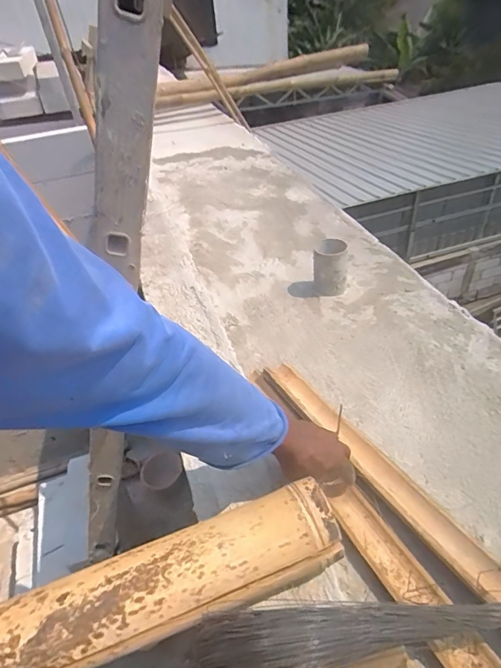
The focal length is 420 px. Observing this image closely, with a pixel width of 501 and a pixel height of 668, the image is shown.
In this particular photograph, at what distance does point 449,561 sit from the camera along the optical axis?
1.598 feet

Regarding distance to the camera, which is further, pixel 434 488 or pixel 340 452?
pixel 434 488

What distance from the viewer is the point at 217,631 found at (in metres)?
0.350

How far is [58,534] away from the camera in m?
2.050

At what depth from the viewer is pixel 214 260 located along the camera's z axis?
1113 millimetres

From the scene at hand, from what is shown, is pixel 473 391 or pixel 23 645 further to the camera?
pixel 473 391

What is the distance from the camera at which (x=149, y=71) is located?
0.461m

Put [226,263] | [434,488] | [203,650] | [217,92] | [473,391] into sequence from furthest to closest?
[217,92] → [226,263] → [473,391] → [434,488] → [203,650]

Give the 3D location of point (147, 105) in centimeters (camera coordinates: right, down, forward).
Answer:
(-11.6, -25.8, 47.3)

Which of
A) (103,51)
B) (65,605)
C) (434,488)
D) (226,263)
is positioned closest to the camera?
(65,605)

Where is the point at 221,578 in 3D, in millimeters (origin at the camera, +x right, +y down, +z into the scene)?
(-28, 235, 402)

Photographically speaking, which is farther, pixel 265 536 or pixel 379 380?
pixel 379 380

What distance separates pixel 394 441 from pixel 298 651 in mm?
369

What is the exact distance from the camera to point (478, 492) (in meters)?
0.580

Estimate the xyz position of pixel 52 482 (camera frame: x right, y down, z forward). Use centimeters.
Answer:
(-103.8, 77.9, 219.9)

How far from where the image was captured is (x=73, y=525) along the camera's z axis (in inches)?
82.13

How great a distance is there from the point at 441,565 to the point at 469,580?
3.0cm

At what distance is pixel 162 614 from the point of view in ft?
1.281

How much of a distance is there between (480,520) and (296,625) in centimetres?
32.5

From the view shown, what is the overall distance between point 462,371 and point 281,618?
0.550 meters

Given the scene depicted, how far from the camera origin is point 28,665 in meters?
0.367

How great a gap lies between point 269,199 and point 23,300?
1256 millimetres

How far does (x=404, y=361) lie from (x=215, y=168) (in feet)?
3.864
